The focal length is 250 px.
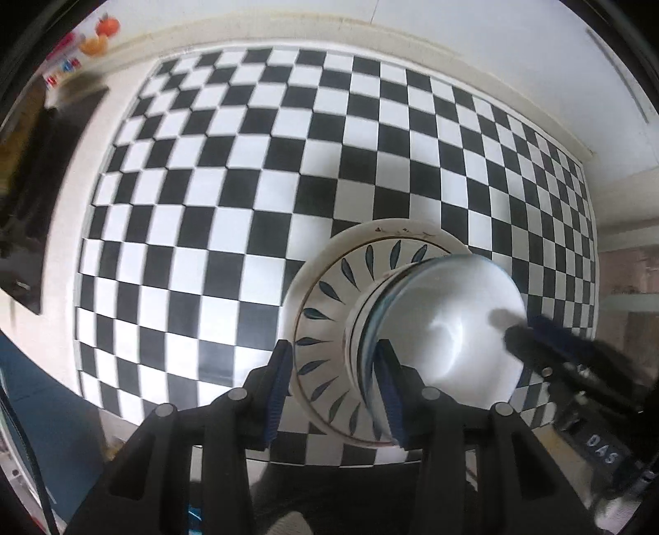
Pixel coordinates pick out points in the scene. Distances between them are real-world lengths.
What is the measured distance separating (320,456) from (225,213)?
0.277 metres

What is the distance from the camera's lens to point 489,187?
26.9 cm

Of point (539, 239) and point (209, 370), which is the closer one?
point (209, 370)

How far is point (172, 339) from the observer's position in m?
0.216

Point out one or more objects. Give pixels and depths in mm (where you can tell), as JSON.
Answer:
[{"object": "black-and-white checkered cloth", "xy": [247, 185], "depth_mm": 234}, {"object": "white plate", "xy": [330, 296]}, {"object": "dark appliance", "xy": [37, 173]}]

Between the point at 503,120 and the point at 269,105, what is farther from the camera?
the point at 503,120

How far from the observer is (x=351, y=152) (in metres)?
0.249

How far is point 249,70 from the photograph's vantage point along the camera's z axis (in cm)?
24.0

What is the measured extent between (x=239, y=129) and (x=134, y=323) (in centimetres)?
24.7

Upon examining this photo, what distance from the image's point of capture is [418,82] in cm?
26.8

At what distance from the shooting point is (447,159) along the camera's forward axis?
26.3cm

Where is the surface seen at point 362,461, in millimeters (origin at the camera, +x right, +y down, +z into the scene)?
(36, 210, 230)

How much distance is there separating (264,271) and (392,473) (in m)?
0.280

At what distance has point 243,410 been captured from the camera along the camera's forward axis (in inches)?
2.73

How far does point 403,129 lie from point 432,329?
0.802 feet

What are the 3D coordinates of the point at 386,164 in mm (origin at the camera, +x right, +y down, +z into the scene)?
(62, -126, 253)

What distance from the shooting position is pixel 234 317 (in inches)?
8.88
